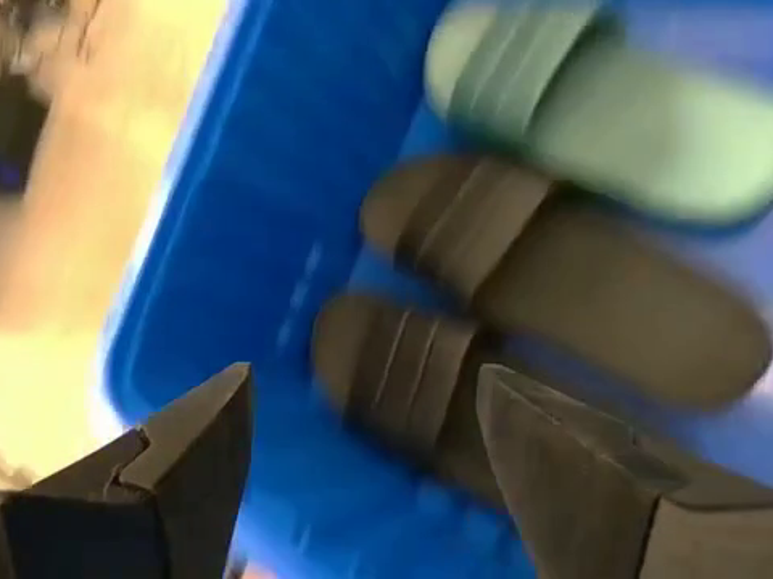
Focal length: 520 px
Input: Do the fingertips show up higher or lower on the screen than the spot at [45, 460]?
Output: The fingertips are higher in the photo.
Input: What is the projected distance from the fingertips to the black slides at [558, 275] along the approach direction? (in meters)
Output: Approx. 0.226 m.
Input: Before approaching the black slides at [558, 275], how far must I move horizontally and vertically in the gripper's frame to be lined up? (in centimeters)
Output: It's 14.4 cm to the right and 4.9 cm down in the gripper's frame.
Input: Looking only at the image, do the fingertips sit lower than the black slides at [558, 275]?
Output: Yes.
